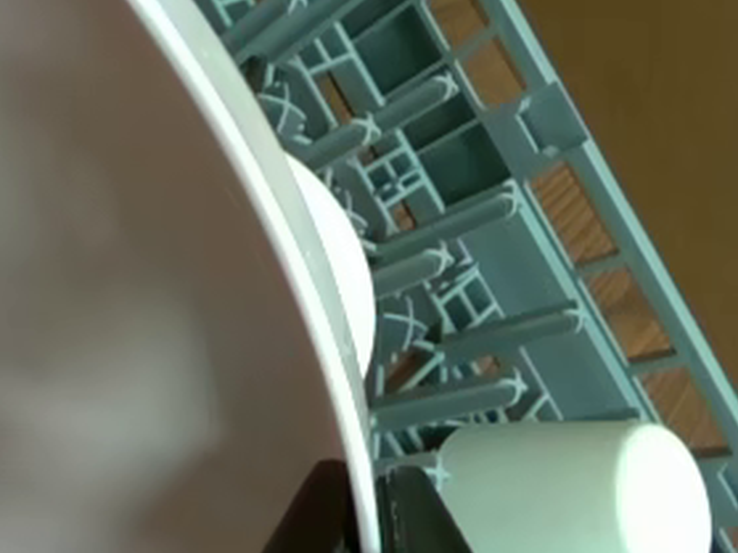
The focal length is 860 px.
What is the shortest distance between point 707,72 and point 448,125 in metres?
0.154

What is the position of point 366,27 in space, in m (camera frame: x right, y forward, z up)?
(-0.001, 0.401, 0.119)

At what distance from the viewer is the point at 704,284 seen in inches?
19.86

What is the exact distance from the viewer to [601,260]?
390 millimetres

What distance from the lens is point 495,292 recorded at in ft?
1.413

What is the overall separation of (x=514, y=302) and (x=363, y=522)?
1.157 feet

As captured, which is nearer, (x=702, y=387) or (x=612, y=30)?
(x=702, y=387)

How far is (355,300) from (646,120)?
282 mm

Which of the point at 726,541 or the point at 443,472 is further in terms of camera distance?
the point at 726,541

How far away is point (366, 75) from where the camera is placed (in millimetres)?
411

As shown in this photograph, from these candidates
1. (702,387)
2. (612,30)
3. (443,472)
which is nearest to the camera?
(443,472)

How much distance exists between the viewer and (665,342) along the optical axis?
15.49 inches

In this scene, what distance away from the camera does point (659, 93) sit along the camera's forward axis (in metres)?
0.466

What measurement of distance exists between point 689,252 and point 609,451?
0.763 ft

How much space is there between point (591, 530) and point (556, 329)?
0.375 ft

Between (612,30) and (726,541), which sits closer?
(726,541)

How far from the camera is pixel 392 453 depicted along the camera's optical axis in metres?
0.365

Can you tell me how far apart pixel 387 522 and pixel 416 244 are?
30.5cm

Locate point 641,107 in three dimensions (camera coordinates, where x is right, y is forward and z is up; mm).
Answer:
(153, 476, 96)

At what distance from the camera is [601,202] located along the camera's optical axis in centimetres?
37.6

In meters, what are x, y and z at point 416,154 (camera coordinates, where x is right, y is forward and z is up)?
(0.023, 0.417, 0.060)

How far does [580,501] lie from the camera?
30.7 centimetres

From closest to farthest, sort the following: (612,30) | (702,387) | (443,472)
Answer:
(443,472) → (702,387) → (612,30)
